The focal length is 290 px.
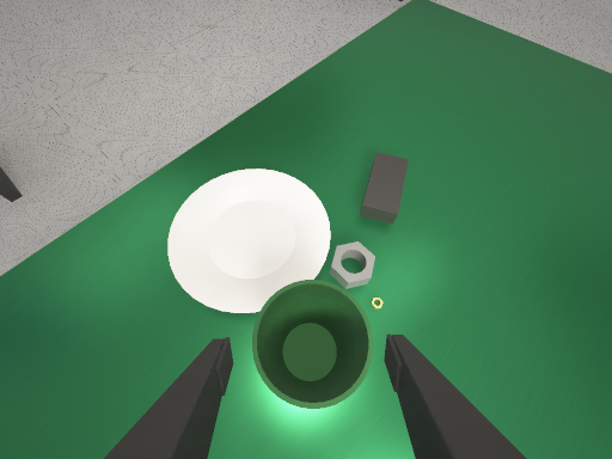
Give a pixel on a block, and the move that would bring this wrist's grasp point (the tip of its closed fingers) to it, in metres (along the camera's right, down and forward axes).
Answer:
(384, 188), offset (0.085, -0.102, 0.179)

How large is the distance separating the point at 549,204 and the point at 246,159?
0.362 m

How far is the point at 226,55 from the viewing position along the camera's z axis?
1.925 metres

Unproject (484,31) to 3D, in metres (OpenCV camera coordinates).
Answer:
(0.314, -0.347, 0.504)

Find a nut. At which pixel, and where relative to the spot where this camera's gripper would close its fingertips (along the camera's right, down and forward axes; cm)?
(374, 305), offset (6.4, 1.5, 13.3)

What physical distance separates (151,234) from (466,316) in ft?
1.082

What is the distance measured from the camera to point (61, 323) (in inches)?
10.42

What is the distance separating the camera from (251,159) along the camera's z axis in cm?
36.0

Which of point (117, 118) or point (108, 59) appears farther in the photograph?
point (108, 59)

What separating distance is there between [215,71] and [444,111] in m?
1.843

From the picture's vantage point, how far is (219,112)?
1.662 m

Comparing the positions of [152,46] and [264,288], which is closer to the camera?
[264,288]

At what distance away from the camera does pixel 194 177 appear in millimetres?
346

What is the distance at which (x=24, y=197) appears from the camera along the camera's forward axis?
1371 mm

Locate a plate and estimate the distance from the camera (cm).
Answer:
[248,239], 30.3 cm

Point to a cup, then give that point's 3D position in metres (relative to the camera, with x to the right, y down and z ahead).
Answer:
(312, 344), at (0.006, 0.102, 0.255)

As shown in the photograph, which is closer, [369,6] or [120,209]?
[120,209]

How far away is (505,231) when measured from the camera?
31.6 centimetres

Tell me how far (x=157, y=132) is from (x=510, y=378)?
1.797 metres

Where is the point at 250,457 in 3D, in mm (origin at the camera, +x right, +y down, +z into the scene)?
(-43, 174, 220)

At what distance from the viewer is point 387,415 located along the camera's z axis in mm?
234
